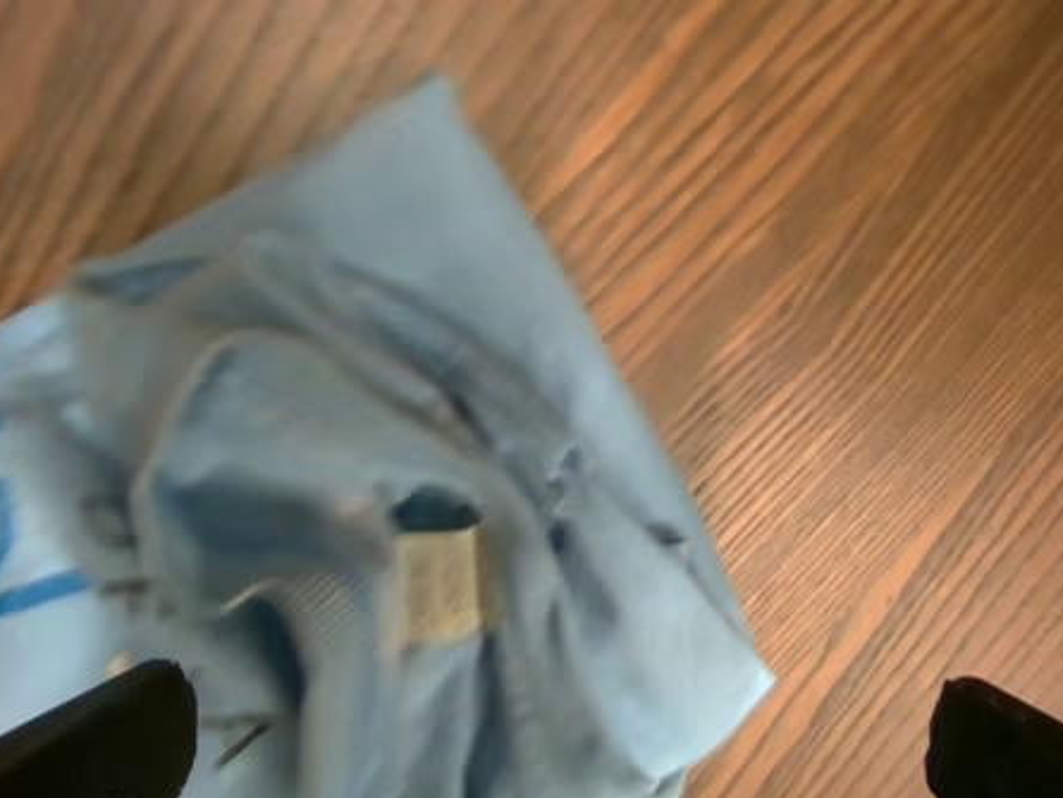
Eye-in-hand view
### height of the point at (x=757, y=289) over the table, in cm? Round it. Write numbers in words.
Zero centimetres.

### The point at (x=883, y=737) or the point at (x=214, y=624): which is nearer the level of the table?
The point at (x=883, y=737).

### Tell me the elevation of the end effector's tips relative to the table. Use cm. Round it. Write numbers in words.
Twelve centimetres.

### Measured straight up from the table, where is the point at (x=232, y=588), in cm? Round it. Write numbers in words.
Four centimetres.

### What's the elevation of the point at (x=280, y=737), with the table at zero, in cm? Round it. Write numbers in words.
Five centimetres.

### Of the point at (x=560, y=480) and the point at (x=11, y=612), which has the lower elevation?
The point at (x=560, y=480).

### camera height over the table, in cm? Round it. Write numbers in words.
Twenty-one centimetres.

